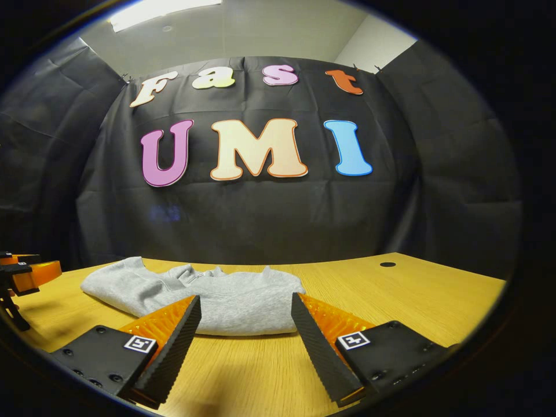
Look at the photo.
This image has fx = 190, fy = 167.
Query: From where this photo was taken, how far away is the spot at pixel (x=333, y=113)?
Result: The distance between the lens and the spot at pixel (x=333, y=113) is 73.3 cm.
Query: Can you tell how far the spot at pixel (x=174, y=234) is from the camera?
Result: The camera is separated from the spot at pixel (x=174, y=234) by 65.7 cm.
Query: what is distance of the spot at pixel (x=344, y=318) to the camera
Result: The range from the camera to the spot at pixel (x=344, y=318) is 9.7 cm.
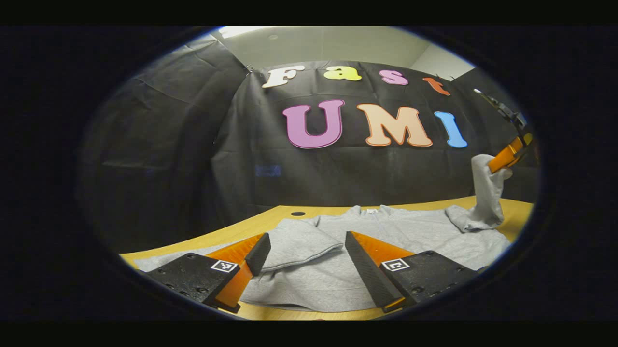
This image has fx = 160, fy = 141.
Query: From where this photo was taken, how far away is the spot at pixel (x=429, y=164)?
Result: The distance between the lens and the spot at pixel (x=429, y=164) is 57.8 cm.
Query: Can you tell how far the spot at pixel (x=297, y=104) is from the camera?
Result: The camera is separated from the spot at pixel (x=297, y=104) by 75.8 cm.
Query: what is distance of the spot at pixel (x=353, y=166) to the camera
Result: The range from the camera to the spot at pixel (x=353, y=166) is 72.3 cm.
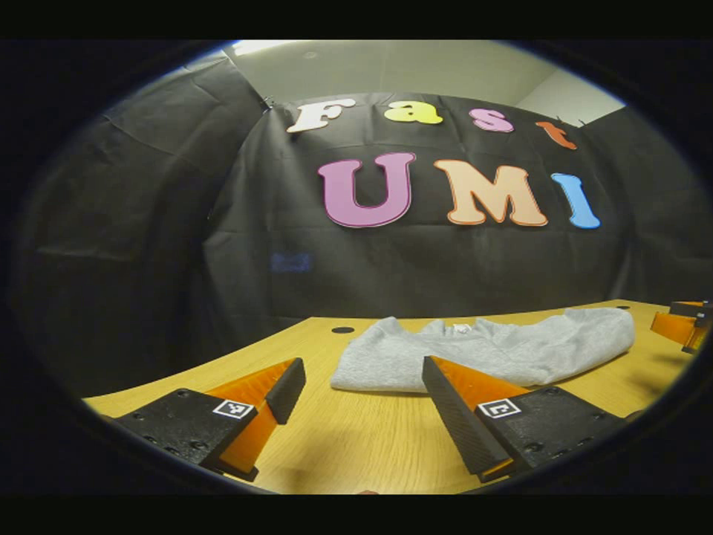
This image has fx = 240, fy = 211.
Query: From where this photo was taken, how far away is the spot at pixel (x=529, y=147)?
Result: The distance between the lens and the spot at pixel (x=529, y=147) is 63.5 cm.
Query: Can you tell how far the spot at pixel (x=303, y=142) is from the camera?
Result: The camera is separated from the spot at pixel (x=303, y=142) by 78.8 cm.
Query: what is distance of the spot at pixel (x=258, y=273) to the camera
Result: The range from the camera to the spot at pixel (x=258, y=273) is 73.9 cm.
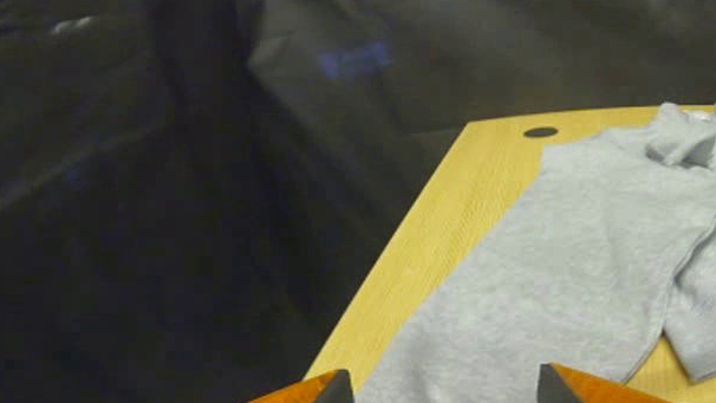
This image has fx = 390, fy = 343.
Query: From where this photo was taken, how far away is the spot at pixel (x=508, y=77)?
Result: The distance between the lens and the spot at pixel (x=508, y=77) is 69.0 cm.
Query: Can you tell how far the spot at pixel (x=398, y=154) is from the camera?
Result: The camera is separated from the spot at pixel (x=398, y=154) by 82.6 cm.
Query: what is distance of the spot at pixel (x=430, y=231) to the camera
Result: The range from the camera to the spot at pixel (x=430, y=231) is 39.4 cm.
